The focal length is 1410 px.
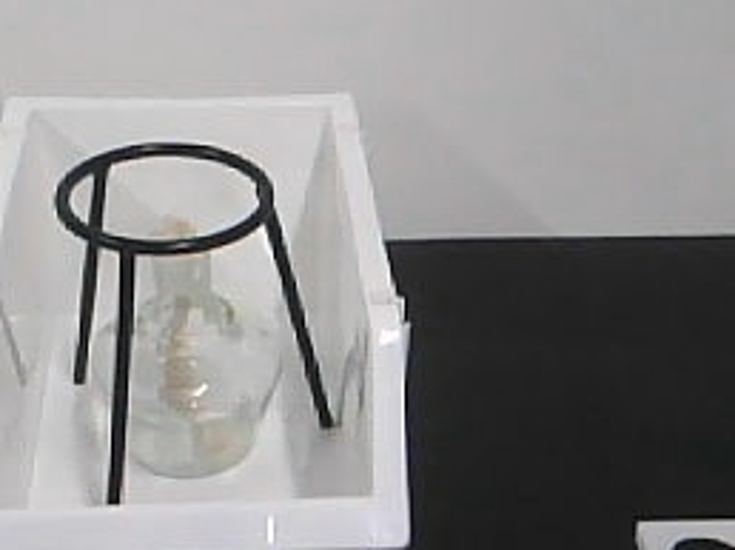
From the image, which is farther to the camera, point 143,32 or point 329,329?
point 143,32

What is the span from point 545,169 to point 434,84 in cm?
7.7

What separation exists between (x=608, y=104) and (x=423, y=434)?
211 mm

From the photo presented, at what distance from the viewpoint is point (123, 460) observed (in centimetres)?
51.7

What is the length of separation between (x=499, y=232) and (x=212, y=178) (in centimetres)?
23.3

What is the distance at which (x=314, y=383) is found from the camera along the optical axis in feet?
1.91

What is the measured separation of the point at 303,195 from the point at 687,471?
0.677 ft

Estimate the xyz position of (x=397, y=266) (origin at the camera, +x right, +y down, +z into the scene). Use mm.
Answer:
(16, -4, 726)

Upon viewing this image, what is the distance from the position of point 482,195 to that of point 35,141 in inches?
9.51

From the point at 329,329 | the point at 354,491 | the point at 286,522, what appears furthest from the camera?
the point at 329,329

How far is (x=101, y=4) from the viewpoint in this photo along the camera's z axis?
67.0cm

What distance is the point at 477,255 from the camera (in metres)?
0.74

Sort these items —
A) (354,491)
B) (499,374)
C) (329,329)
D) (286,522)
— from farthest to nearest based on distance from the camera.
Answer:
(499,374) → (329,329) → (354,491) → (286,522)

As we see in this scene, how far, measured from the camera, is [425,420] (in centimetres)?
61.8

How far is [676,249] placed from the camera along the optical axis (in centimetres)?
74.6

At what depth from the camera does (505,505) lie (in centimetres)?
57.1

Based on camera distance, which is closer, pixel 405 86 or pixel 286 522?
pixel 286 522

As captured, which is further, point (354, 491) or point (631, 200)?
point (631, 200)

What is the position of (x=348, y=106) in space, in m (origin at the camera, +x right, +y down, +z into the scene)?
(-0.008, -0.075, 0.632)

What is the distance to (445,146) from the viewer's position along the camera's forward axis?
72.3 centimetres

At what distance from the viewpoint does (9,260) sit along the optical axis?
53.6 cm

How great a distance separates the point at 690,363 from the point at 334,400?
0.18 m

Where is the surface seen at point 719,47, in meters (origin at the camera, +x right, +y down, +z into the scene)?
(0.171, -0.111, 0.703)
